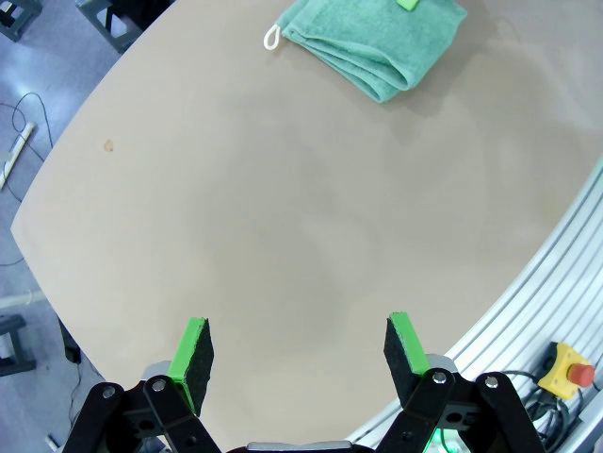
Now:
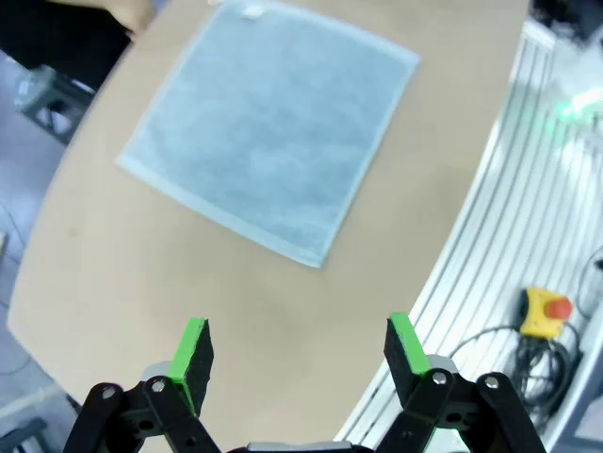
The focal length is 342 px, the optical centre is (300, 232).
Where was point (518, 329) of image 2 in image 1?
[537, 381]
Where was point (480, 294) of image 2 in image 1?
[514, 335]
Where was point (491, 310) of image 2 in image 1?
[516, 355]
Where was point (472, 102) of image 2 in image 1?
[578, 143]
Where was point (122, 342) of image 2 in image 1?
[133, 283]
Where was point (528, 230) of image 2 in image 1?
[576, 286]
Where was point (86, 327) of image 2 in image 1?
[97, 255]
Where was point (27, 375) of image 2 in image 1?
[19, 270]
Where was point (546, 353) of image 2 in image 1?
[550, 411]
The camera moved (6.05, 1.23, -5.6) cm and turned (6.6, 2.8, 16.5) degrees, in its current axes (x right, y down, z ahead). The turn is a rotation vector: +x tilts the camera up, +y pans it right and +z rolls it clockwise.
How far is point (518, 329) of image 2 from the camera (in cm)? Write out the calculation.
Match in image 1: (537, 381)
Lens distortion: too large to triangulate
Depth by eye ≈ 50.8 cm
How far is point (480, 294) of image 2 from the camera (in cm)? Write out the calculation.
Match in image 1: (514, 335)
Lens distortion: too large to triangulate
Depth by eye ≈ 52.6 cm
